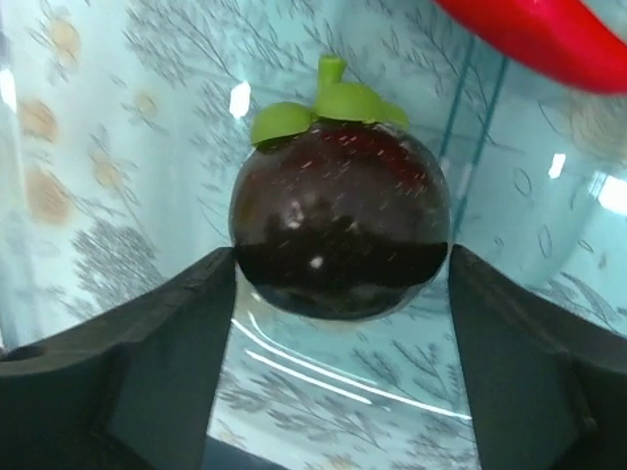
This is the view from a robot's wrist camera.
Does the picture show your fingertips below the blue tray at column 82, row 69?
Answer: yes
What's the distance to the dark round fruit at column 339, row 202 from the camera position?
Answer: 127 mm
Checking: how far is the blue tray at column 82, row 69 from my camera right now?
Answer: 211 mm
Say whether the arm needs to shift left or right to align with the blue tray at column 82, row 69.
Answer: left
